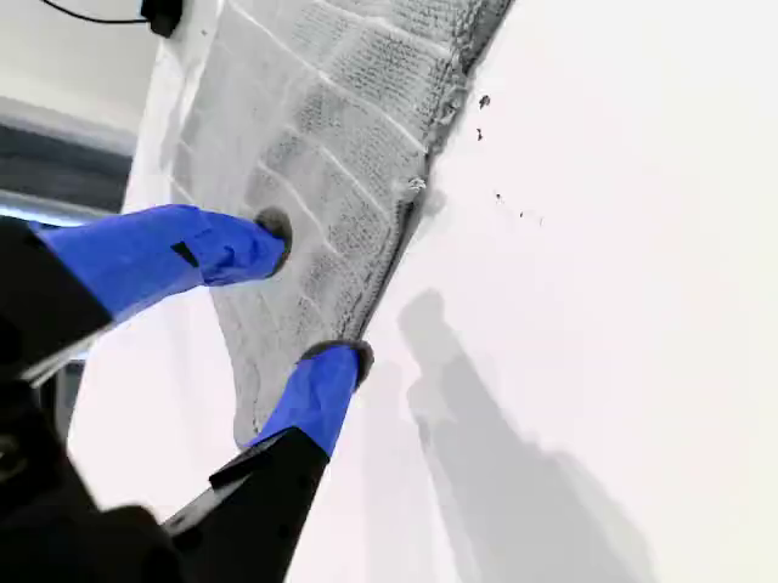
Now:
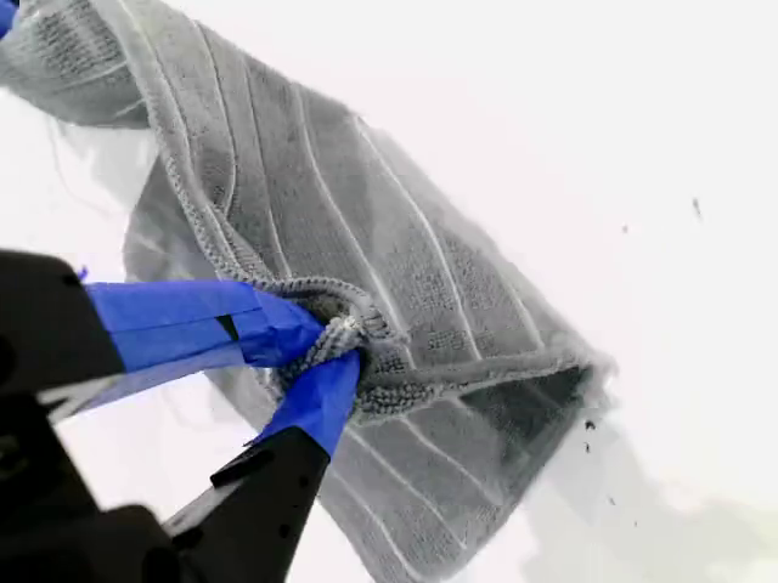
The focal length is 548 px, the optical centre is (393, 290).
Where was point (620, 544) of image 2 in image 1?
[521, 241]
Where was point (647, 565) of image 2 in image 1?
[552, 256]
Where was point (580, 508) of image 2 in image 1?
[479, 213]
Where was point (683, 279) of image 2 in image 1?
out of view
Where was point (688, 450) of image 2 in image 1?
[605, 56]
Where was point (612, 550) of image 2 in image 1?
[511, 255]
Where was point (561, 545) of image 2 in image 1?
[456, 275]
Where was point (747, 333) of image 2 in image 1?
out of view
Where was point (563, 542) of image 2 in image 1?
[459, 269]
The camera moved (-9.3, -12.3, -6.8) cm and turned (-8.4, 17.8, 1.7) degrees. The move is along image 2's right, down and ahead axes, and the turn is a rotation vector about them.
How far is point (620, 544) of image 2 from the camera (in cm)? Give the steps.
Match in image 1: (521, 241)
Lens distortion: small
Corrected for the turn = (521, 241) rotated by (8.4, -17.8, -1.7) degrees = (346, 159)
Shift in y = 159 - 544 = -385 px
Pixels from centre = 159 - 290 = -131 px
Depth = (focal length × move down - pixels from centre × move ahead) / shift = (548 × (-12.3) - (-131) × (-6.8)) / (-385) = (-6740.4 - 890.8) / (-385) = -7631.2 / (-385) = 19.8 cm
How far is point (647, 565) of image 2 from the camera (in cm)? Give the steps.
Match in image 1: (552, 256)
Lens distortion: small
Corrected for the turn = (552, 256) rotated by (8.4, -17.8, -1.7) degrees = (376, 174)
Shift in y = 174 - 565 = -391 px
Pixels from centre = 174 - 290 = -116 px
Depth = (focal length × move down - pixels from centre × move ahead) / shift = (548 × (-12.3) - (-116) × (-6.8)) / (-391) = (-6740.4 - 788.8) / (-391) = -7529.2 / (-391) = 19.3 cm
